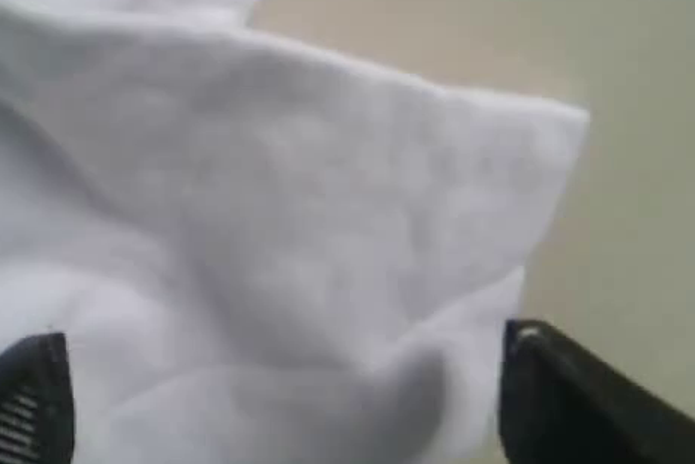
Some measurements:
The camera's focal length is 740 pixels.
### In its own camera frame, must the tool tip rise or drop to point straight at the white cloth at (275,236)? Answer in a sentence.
In my own camera frame, to point at the white cloth at (275,236) I have to go up.

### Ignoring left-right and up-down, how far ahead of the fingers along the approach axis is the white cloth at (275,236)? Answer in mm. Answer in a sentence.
Counting only the direction the gripper points, the white cloth at (275,236) is ahead of the jaw tips by 29 millimeters.

